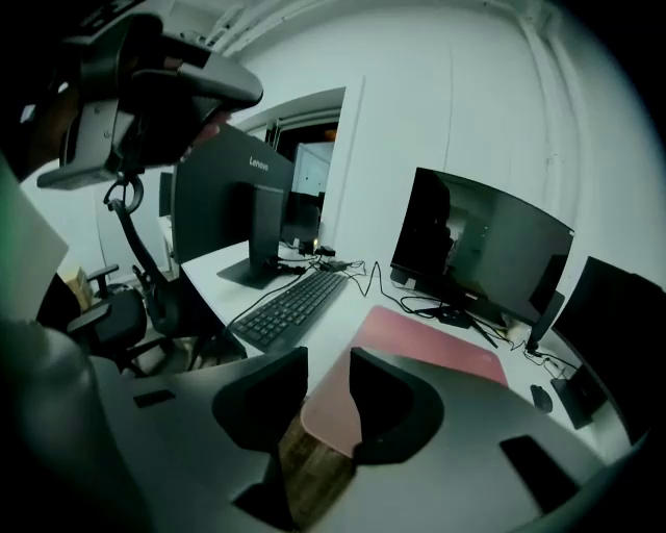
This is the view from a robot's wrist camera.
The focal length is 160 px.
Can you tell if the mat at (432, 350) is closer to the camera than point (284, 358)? No
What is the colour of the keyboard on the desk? The keyboard is black.
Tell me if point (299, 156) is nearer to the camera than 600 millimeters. No
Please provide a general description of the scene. The photo shows an office workspace with a white desk holding several monitors, a keyboard, a mouse, a desk mat and a number of loose cables. Black office chairs stand to the left, and the walls are white. Parts of a gripper appear in the foreground, and another dark device is visible at the upper left.
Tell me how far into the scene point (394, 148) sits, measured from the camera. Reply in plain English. 604 millimeters, roughly.
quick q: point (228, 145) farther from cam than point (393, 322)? No
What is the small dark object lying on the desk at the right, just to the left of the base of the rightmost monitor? A computer mouse.
